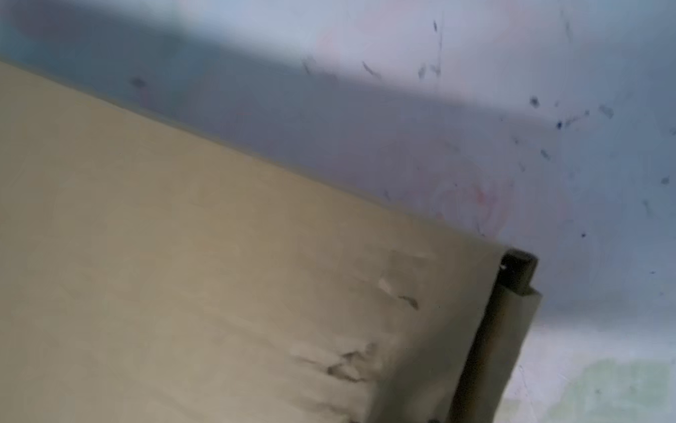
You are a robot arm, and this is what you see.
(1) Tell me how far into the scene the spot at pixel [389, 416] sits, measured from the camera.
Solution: ~9.9 cm
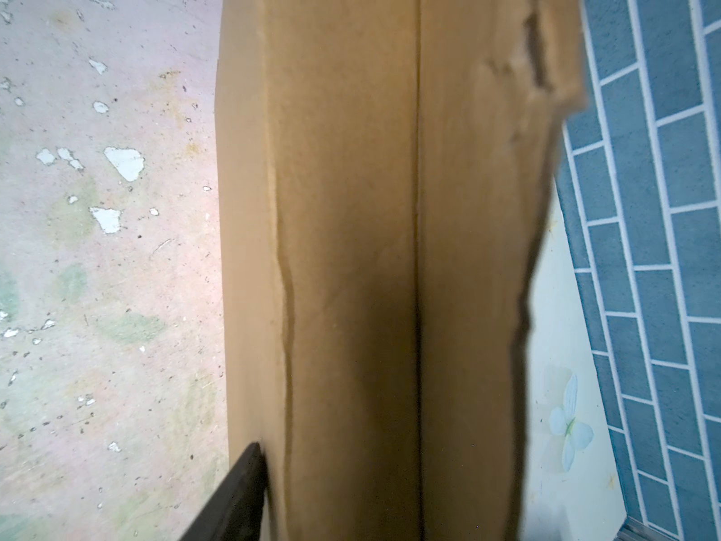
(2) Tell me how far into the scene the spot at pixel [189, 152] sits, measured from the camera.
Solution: ~20.3 cm
